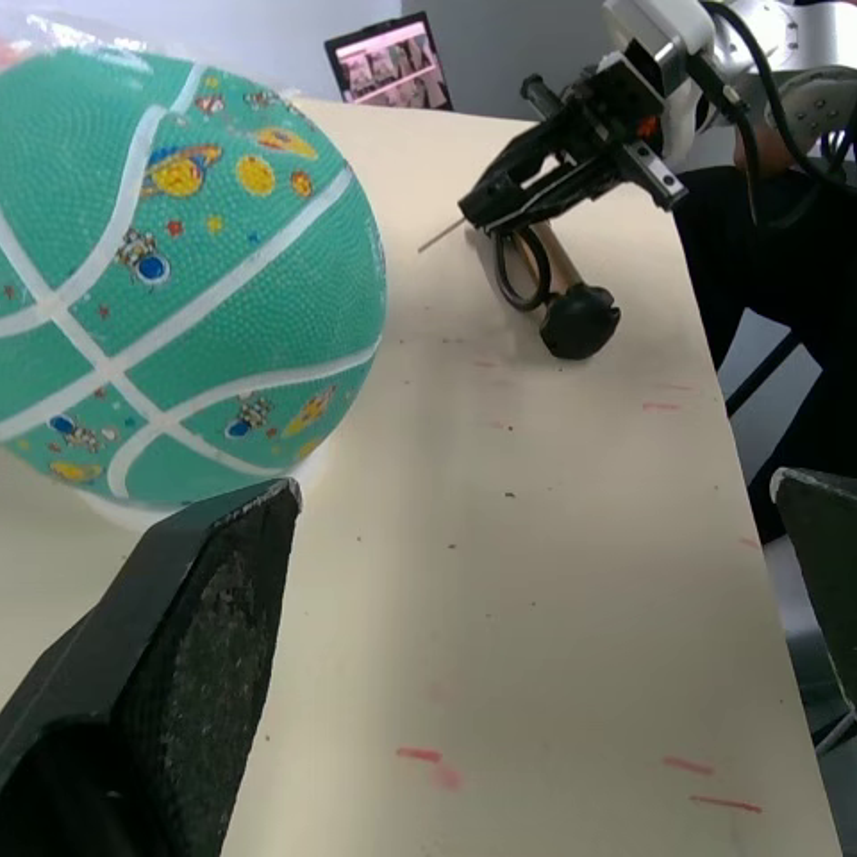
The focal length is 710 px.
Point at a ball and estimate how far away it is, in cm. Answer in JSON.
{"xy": [143, 290], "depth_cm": 18.4}
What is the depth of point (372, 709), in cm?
22.3
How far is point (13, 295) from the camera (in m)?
0.179
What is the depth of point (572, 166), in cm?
32.6
